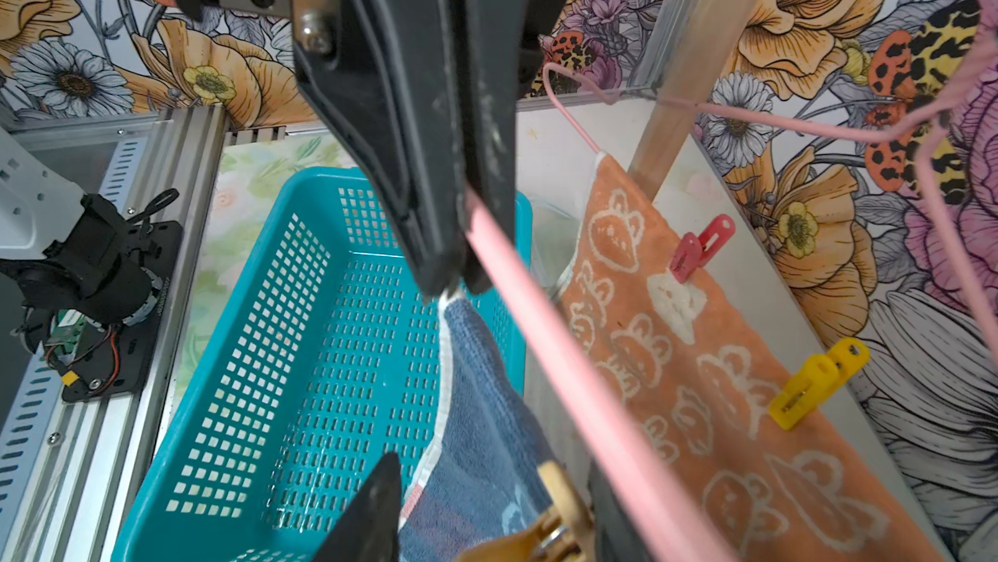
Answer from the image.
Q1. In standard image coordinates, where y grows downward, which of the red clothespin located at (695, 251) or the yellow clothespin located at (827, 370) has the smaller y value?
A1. The red clothespin

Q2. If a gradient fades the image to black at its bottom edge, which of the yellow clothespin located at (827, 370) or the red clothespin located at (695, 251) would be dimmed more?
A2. The yellow clothespin

